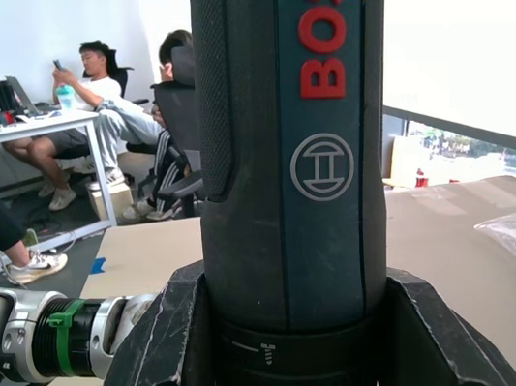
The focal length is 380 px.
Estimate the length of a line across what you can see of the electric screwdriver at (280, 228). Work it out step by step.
Physical size: about 3.5 cm
Endpoints: (202, 229), (385, 227)
Apparent size = sqrt((385 - 202)^2 + (229 - 227)^2) = 183 px
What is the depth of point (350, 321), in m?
0.072
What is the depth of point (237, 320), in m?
0.074
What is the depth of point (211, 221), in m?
0.072
